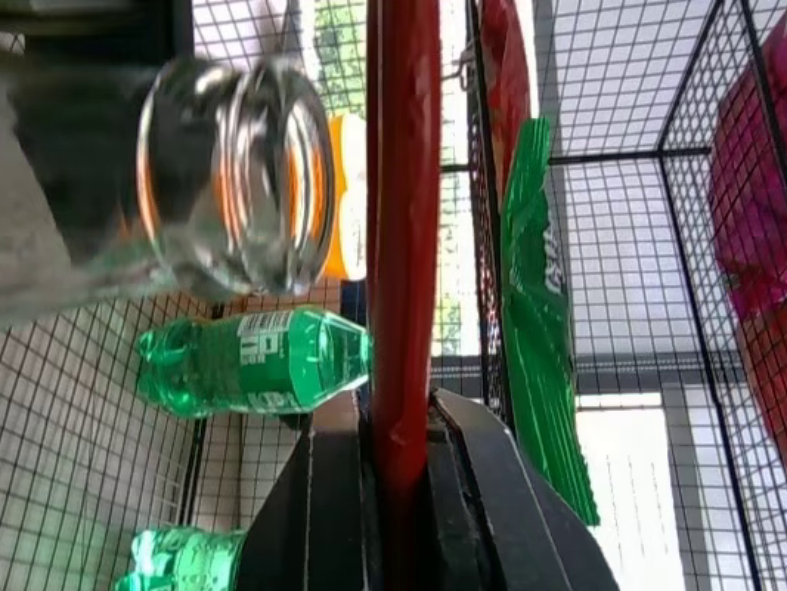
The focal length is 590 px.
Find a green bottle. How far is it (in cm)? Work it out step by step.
Pixel: (282, 361)
Opposite edges: (252, 313), (255, 411)
Span in pixels = √((255 − 252)² + (411 − 313)²) = 98 px
Real span ≈ 5.3 cm
Depth = focal length × real span / span in pixels = 590 × 5.3 / 98 = 31.9 cm
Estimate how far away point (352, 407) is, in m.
0.083
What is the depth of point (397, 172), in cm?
6.1
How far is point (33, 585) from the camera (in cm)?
25.5
